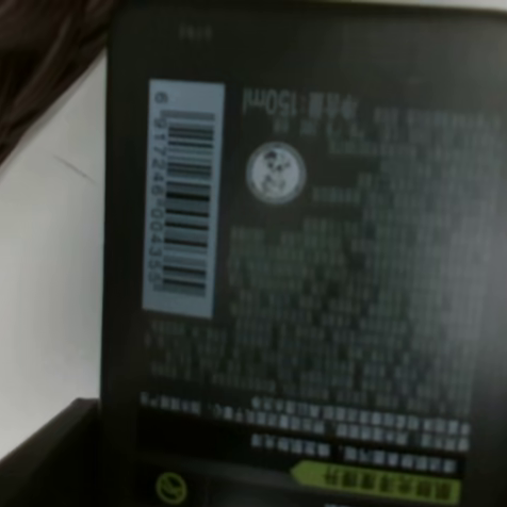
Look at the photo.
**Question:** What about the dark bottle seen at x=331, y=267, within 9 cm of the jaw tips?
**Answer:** yes

